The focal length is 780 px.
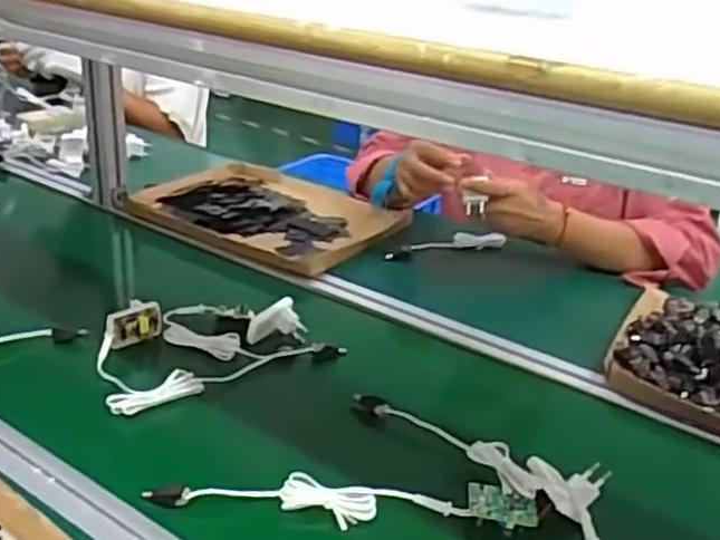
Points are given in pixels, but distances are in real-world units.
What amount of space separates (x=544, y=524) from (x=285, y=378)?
0.328 meters

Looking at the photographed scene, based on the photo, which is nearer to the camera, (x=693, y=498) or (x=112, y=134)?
(x=693, y=498)

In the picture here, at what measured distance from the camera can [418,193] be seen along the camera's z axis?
3.545 ft

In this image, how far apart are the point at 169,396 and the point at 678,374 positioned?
1.730 ft

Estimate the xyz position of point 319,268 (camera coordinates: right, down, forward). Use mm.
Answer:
(-53, -2, 1032)

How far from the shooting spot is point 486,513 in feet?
2.095

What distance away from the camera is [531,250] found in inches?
46.87

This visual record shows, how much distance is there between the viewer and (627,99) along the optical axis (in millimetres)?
299

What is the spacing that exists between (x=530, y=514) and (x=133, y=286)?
2.649 ft

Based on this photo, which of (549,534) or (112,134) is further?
(112,134)

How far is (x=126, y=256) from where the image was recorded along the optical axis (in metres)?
1.237

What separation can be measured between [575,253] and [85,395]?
701 mm

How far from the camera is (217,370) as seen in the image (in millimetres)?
829

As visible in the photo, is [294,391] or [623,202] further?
[623,202]

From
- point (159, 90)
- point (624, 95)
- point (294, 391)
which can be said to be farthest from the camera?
point (159, 90)

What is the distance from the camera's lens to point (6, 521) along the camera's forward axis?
0.571 meters

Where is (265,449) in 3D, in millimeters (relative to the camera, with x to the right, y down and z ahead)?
(-92, 173, 752)

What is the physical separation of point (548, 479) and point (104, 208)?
837mm

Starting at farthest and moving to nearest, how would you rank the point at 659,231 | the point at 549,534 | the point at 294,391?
the point at 659,231, the point at 294,391, the point at 549,534

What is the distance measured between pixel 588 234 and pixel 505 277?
0.129 m

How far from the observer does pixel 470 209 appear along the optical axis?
1.032m

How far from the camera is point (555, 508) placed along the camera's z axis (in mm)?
640

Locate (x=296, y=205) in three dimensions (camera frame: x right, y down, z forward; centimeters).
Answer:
(-10.1, -10.1, 123.3)
